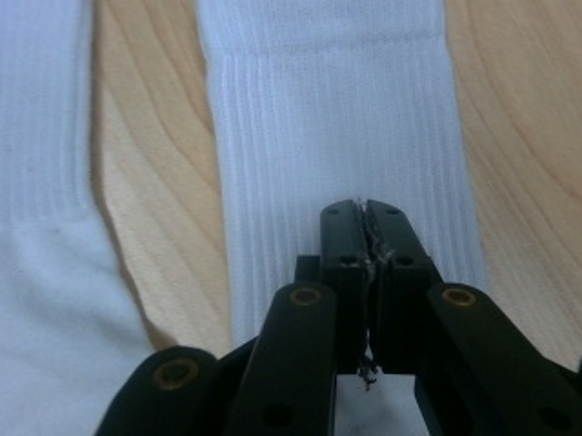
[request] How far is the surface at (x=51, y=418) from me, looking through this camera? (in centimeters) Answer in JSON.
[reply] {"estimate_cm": 10.6}
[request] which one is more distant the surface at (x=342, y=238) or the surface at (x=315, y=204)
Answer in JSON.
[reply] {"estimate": "surface at (x=315, y=204)"}
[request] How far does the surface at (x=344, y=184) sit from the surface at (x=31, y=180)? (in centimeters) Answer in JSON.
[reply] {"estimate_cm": 8.5}
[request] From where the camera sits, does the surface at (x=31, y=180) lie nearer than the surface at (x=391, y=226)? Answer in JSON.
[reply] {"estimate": false}
